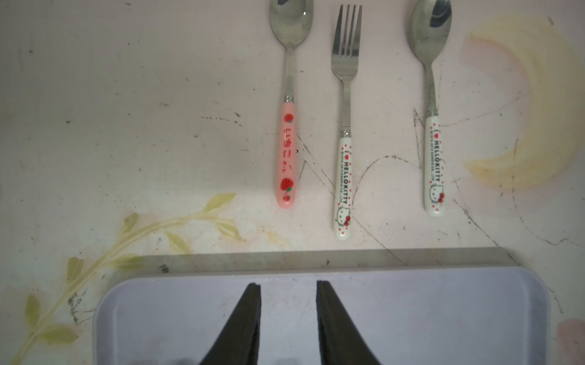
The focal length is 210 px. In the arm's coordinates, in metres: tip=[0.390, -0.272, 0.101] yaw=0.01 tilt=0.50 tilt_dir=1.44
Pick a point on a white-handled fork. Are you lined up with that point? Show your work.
White-handled fork: pixel (346, 47)
Going straight down, the gripper lands at: (282, 242)
Offset right in the image ≈ 0.056 m
Offset up in the image ≈ 0.158 m
Image right, in the arm's axes = (cos(yaw), sin(yaw)) = (cos(0.01), sin(0.01)) = (1.000, 0.010)
Image up, in the arm's axes = (-sin(yaw), cos(yaw)) = (-0.010, 1.000)
Move = offset right * image right + offset up * image up = 0.056 * (1.000, 0.010) + 0.158 * (-0.010, 1.000) = (0.054, 0.159) m
Goal = tip + move = (0.390, -0.272) + (0.054, 0.159) = (0.444, -0.113) m
Distance to move = sqrt(0.054^2 + 0.159^2) = 0.168 m
Lined up (within 0.02 m)? 0.168 >= 0.02, so no
